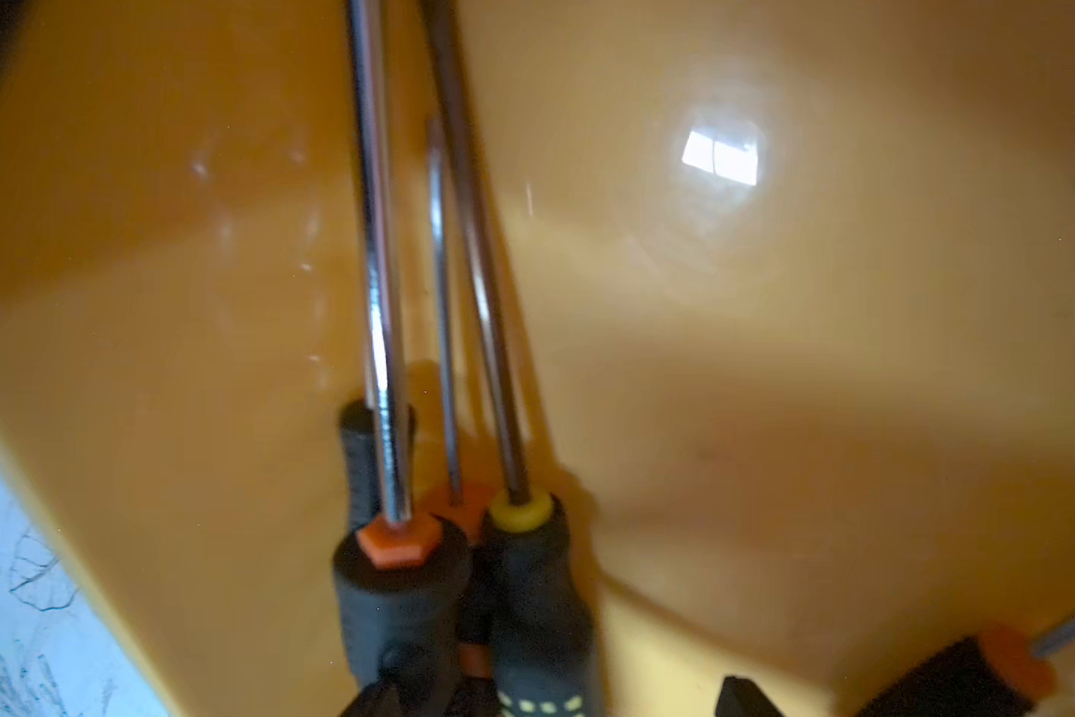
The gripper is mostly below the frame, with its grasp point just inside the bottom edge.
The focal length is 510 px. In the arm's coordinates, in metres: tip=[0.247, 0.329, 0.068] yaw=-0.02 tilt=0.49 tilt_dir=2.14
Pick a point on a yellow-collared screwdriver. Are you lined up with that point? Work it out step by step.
Yellow-collared screwdriver: at (542, 645)
Where the gripper would land: (578, 674)
Offset right in the picture ≈ -0.007 m
Offset up in the picture ≈ 0.006 m
Picture right, in the arm's axes = (cos(yaw), sin(yaw)) = (cos(-0.02), sin(-0.02)) = (1.000, -0.020)
Picture up, in the arm's axes = (-sin(yaw), cos(yaw)) = (0.020, 1.000)
Move = offset right · picture right + offset up · picture up = -0.007 · (1.000, -0.020) + 0.006 · (0.020, 1.000) = (-0.007, 0.006) m
Goal = tip + move = (0.247, 0.329) + (-0.007, 0.006) = (0.240, 0.335) m
Distance to move = √((-0.007)² + 0.006²) = 0.009 m
Lined up (within 0.02 m)? 0.009 < 0.02, so yes
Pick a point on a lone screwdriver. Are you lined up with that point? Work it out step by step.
Lone screwdriver: at (940, 708)
Where the gripper would land: (578, 674)
Offset right in the picture ≈ 0.070 m
Offset up in the picture ≈ 0.000 m
Picture right, in the arm's axes = (cos(yaw), sin(yaw)) = (cos(-0.02), sin(-0.02)) = (1.000, -0.020)
Picture up, in the arm's axes = (-sin(yaw), cos(yaw)) = (0.020, 1.000)
Move = offset right · picture right + offset up · picture up = 0.070 · (1.000, -0.020) + 0.000 · (0.020, 1.000) = (0.070, -0.001) m
Goal = tip + move = (0.247, 0.329) + (0.070, -0.001) = (0.317, 0.328) m
Distance to move = √(0.070² + (-0.001)²) = 0.070 m
Lined up (within 0.02 m)? 0.070 ≥ 0.02, so no
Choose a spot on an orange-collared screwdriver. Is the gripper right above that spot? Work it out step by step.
Orange-collared screwdriver: at (401, 597)
Where the gripper would land: (578, 674)
Offset right in the picture ≈ -0.026 m
Offset up in the picture ≈ 0.021 m
Picture right, in the arm's axes = (cos(yaw), sin(yaw)) = (cos(-0.02), sin(-0.02)) = (1.000, -0.020)
Picture up, in the arm's axes = (-sin(yaw), cos(yaw)) = (0.020, 1.000)
Move = offset right · picture right + offset up · picture up = -0.026 · (1.000, -0.020) + 0.021 · (0.020, 1.000) = (-0.026, 0.022) m
Goal = tip + move = (0.247, 0.329) + (-0.026, 0.022) = (0.221, 0.351) m
Distance to move = √((-0.026)² + 0.022²) = 0.034 m
Lined up (within 0.02 m)? 0.034 ≥ 0.02, so no
